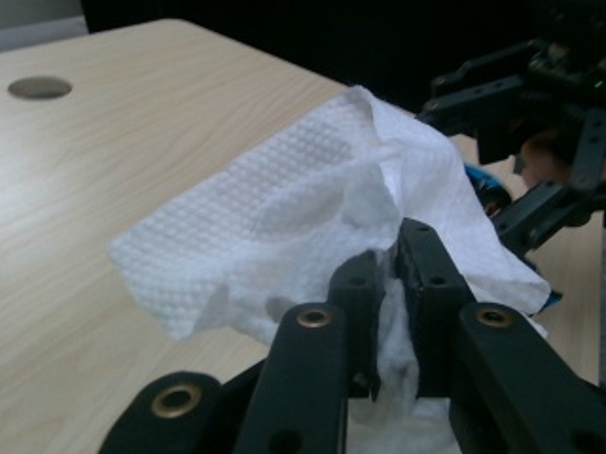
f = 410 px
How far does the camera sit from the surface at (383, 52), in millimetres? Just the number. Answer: 866
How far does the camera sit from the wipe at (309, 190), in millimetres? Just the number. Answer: 107
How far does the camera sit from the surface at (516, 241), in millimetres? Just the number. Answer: 146
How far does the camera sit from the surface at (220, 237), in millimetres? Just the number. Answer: 110
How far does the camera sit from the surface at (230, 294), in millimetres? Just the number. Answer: 102
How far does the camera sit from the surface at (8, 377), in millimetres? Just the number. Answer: 208
